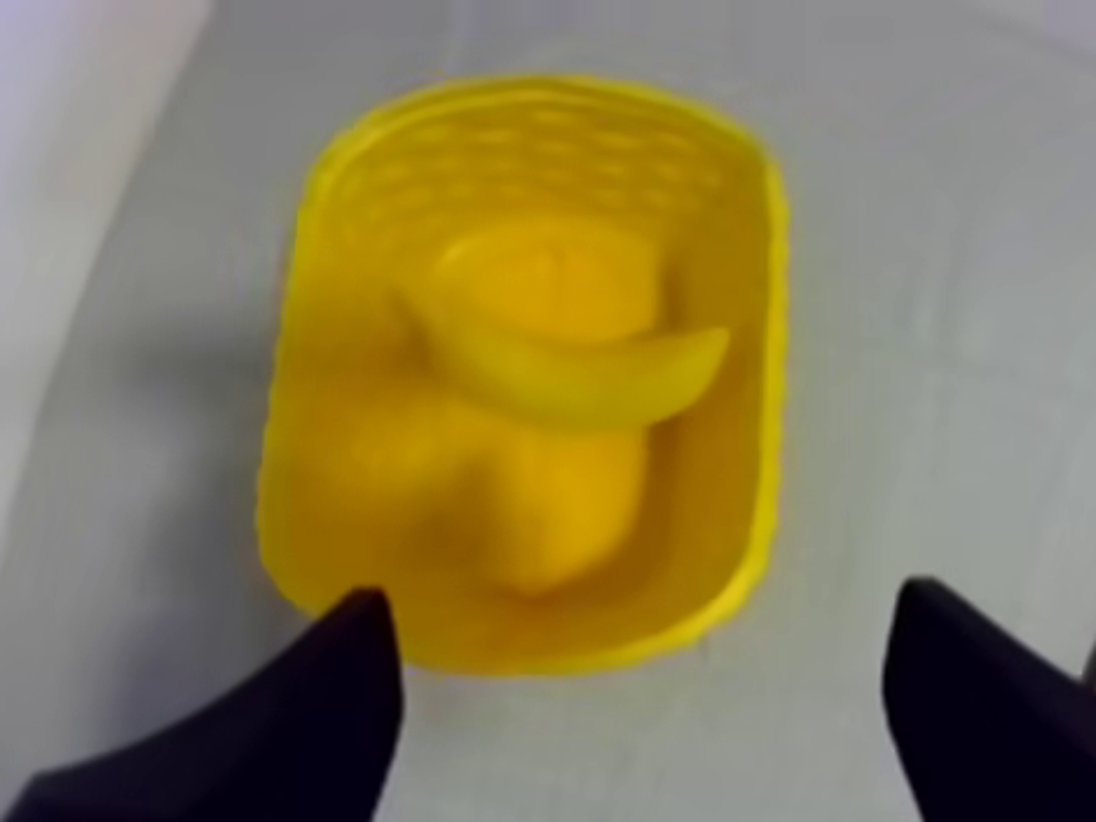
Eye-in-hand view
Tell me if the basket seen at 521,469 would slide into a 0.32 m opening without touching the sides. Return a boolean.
true
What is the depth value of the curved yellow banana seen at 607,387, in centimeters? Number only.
43.1
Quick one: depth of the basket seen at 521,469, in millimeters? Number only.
435
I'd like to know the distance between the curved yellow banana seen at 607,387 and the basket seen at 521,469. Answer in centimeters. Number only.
5.7
